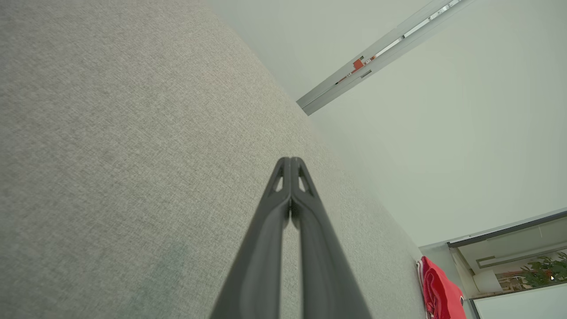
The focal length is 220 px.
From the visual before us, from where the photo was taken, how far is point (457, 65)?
608 mm

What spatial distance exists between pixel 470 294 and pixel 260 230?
4824 mm

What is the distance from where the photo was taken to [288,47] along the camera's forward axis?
66.9cm

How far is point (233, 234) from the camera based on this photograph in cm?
18.8

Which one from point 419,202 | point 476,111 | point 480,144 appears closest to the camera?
point 476,111

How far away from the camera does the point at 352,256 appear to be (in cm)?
31.0

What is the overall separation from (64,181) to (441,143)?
3.094 feet

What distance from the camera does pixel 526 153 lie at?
0.724 meters

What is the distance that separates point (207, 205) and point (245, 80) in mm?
203

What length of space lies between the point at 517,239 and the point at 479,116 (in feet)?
14.817

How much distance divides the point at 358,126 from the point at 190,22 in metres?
0.633

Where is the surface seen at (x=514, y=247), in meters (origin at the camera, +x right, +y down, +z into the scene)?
(3.920, 1.669, 3.442)

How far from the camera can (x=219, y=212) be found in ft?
0.616

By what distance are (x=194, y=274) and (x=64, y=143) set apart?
12.2 centimetres

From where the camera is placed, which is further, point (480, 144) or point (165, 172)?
point (480, 144)

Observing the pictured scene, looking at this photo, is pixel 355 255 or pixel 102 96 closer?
pixel 102 96

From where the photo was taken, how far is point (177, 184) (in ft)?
0.564

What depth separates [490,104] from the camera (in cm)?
65.4

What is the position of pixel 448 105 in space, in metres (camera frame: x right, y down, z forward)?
(0.528, -0.145, 0.680)

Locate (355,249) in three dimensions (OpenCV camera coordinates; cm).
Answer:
(10.7, 15.0, 32.4)

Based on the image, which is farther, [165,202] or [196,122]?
[196,122]

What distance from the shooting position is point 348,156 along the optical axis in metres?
0.858

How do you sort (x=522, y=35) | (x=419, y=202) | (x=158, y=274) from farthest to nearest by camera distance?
1. (x=419, y=202)
2. (x=522, y=35)
3. (x=158, y=274)
